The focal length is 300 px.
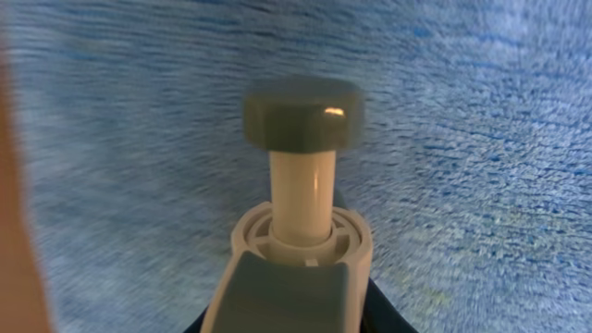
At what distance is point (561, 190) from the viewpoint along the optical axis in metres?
0.11

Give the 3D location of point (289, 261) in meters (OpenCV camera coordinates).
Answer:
(0.000, 0.026, 0.083)

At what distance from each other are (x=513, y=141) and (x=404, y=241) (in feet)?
0.17

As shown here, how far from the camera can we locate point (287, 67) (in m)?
0.10

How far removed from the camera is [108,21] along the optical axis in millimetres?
103

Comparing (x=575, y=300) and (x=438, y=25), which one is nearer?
(x=438, y=25)

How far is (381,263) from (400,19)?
0.09 metres

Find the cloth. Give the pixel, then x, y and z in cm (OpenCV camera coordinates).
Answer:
(481,139), at (6.6, -1.0, 10.3)

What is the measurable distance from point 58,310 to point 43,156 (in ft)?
0.29

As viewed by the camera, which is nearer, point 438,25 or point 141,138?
point 438,25

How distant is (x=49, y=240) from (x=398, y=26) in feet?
0.57

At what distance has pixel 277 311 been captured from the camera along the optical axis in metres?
0.07

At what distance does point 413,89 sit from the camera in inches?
3.94

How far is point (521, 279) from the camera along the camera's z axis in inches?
4.74

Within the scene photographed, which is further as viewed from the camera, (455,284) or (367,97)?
(455,284)

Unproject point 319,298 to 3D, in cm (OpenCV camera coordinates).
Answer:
(0.7, 3.1, 7.1)

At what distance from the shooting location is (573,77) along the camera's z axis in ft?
0.31

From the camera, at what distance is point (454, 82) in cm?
9.8
